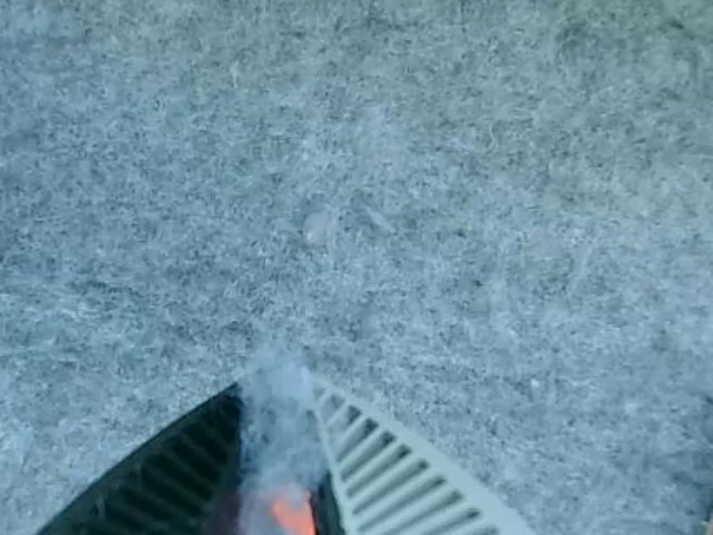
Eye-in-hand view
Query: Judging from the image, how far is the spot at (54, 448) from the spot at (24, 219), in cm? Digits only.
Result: 5.0
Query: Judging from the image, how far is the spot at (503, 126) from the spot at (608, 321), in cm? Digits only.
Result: 4.9
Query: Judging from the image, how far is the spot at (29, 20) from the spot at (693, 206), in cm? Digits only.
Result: 15.3
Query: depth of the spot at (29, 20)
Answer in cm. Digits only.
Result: 16.5
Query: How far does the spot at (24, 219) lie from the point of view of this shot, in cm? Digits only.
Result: 16.1
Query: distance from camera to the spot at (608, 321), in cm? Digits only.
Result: 16.8
